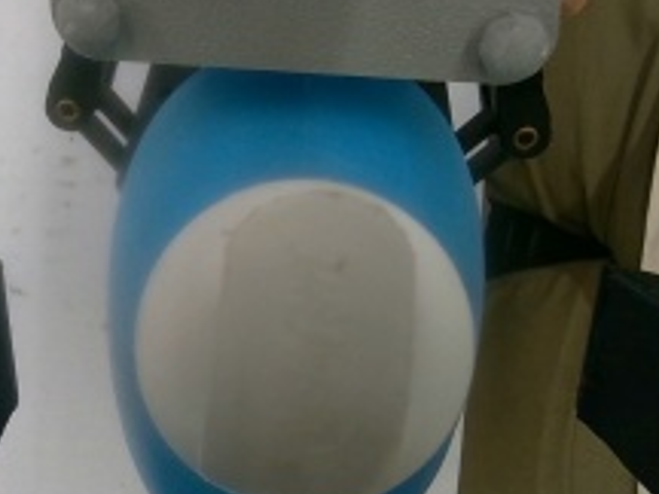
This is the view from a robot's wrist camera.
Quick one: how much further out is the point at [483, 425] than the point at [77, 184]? 15.8 cm
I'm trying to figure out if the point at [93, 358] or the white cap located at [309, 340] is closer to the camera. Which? the white cap located at [309, 340]
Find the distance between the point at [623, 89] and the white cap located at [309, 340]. 39.8 cm
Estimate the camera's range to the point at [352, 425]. 5.8 cm
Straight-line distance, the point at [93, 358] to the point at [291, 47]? 25.2 cm
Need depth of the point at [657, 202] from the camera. 37.5 cm
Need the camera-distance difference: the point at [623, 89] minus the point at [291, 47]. 33.5 cm
